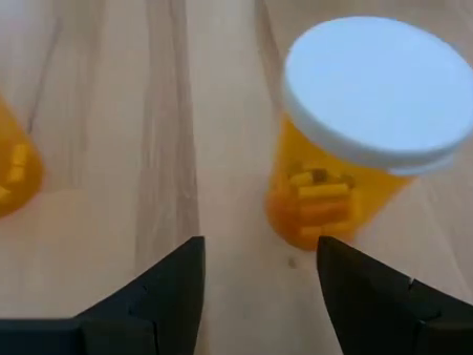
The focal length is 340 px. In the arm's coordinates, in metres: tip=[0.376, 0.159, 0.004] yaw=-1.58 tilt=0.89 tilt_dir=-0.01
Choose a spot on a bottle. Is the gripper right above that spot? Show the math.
Bottle: pixel (384, 103)
Spot straight below the gripper: (258, 263)
Error right in the image ≈ 0.024 m
Error up in the image ≈ 0.015 m
Image right, in the arm's axes = (cos(yaw), sin(yaw)) = (cos(-1.58), sin(-1.58)) = (-0.009, -1.000)
Image up, in the arm's axes = (-sin(yaw), cos(yaw)) = (1.000, -0.009)
Move = error right × image right + error up × image up = 0.024 × (-0.009, -1.000) + 0.015 × (1.000, -0.009) = (0.015, -0.024) m
Goal = tip + move = (0.376, 0.159) + (0.015, -0.024) = (0.391, 0.135) m
Length of the move = √(0.015² + (-0.024)²) = 0.028 m
Lined up (within 0.02 m)? 0.028 ≥ 0.02, so no
